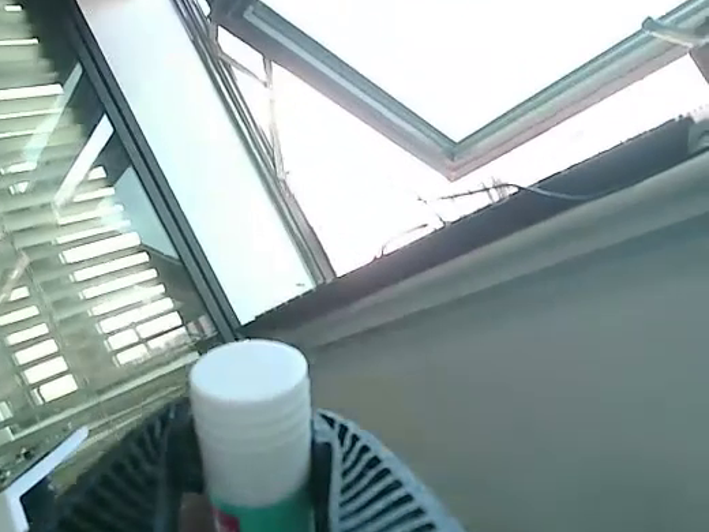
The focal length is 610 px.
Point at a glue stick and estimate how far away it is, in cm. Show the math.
Pixel: (250, 383)
Endpoints: (207, 485), (308, 481)
Span in pixels = sqrt((308 - 207)^2 + (485 - 481)^2) = 101 px
Physical span: about 1.9 cm
Depth = focal length * physical span / span in pixels = 610 * 1.9 / 101 = 11.5 cm
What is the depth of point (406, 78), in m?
0.768
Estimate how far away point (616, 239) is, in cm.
40.7
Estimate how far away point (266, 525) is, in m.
0.116
